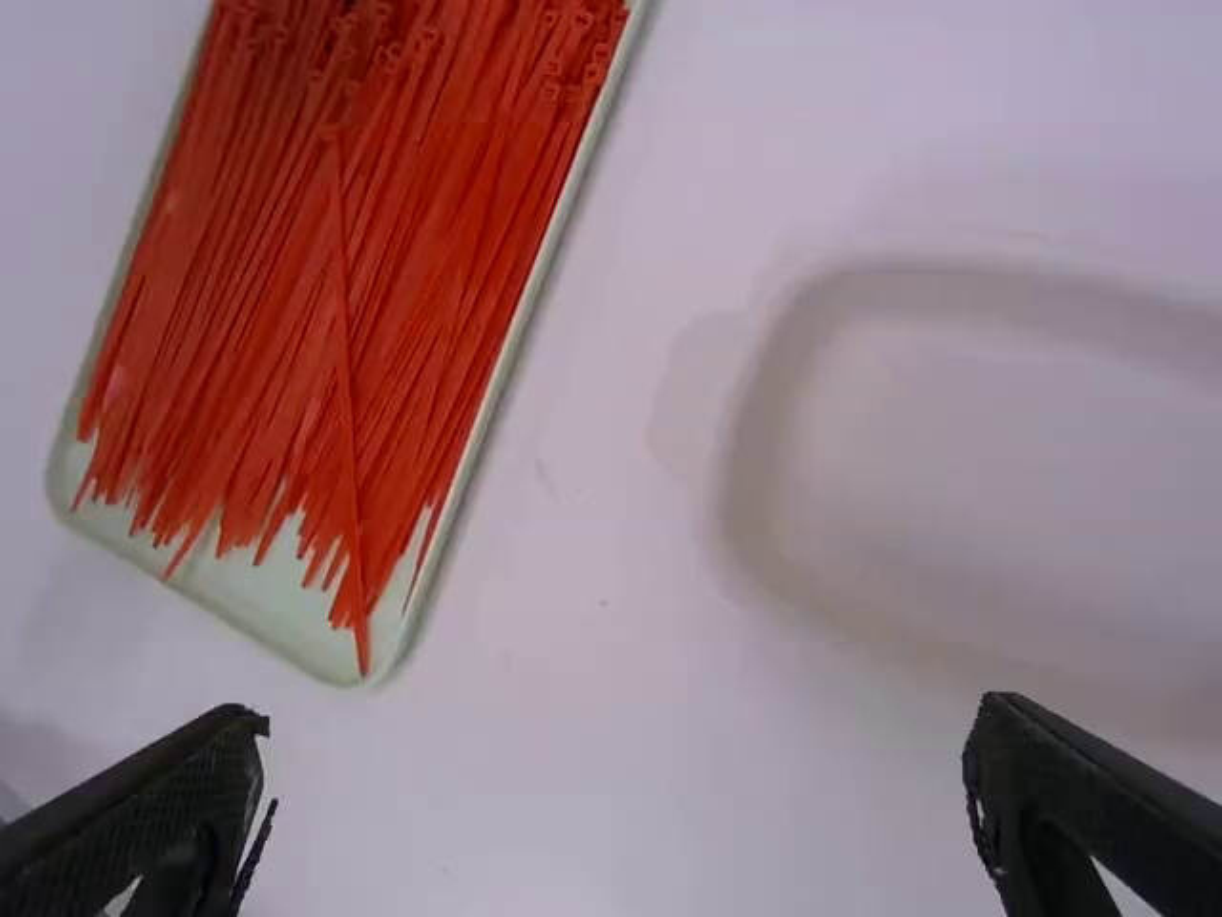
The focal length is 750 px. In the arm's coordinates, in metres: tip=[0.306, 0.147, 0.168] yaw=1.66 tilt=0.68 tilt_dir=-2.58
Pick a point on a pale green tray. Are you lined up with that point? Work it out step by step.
Pale green tray: pixel (260, 600)
Going straight down, the gripper lands at: (808, 630)
Gap right in the image ≈ -0.265 m
Gap up in the image ≈ 0.011 m
Image right, in the arm's axes = (cos(yaw), sin(yaw)) = (cos(1.66), sin(1.66)) = (-0.089, 0.996)
Image up, in the arm's axes = (-sin(yaw), cos(yaw)) = (-0.996, -0.089)
Move = gap right × image right + gap up × image up = -0.265 × (-0.089, 0.996) + 0.011 × (-0.996, -0.089) = (0.013, -0.265) m
Goal = tip + move = (0.306, 0.147) + (0.013, -0.265) = (0.319, -0.118) m
Distance to move = √(0.013² + (-0.265)²) = 0.265 m
Lined up (within 0.02 m)? 0.265 ≥ 0.02, so no
